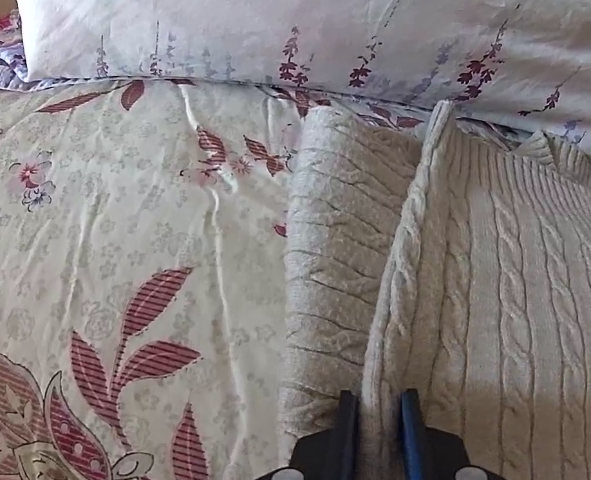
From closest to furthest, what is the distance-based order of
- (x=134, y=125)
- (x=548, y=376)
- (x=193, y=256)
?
(x=548, y=376) < (x=193, y=256) < (x=134, y=125)

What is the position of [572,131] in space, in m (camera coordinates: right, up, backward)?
(0.184, 0.085, -0.219)

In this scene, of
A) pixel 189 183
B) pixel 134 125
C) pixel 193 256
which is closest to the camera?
pixel 193 256

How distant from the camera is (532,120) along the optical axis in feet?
0.728

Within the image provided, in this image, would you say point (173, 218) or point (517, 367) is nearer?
point (517, 367)

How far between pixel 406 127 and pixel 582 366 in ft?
0.544

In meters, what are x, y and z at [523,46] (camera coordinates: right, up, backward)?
(0.114, 0.112, -0.171)

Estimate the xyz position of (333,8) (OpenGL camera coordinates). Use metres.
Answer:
(0.012, 0.112, -0.167)

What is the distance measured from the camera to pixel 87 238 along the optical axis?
0.512ft

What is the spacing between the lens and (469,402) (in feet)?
0.360

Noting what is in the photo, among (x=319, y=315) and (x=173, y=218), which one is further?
(x=173, y=218)

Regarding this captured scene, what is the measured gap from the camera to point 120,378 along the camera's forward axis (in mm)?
125

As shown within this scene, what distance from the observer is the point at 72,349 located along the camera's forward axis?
0.128 meters

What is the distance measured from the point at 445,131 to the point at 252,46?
0.110 m

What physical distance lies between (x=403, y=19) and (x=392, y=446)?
0.183 meters

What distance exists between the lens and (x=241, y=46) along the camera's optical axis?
0.628 ft

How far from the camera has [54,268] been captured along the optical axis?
146mm

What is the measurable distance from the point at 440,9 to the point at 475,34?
0.97 inches

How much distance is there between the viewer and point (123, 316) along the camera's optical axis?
0.138 m

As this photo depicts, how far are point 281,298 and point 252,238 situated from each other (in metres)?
0.030

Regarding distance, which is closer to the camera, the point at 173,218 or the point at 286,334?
the point at 286,334

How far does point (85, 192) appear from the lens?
0.170 m

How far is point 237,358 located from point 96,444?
0.061 metres
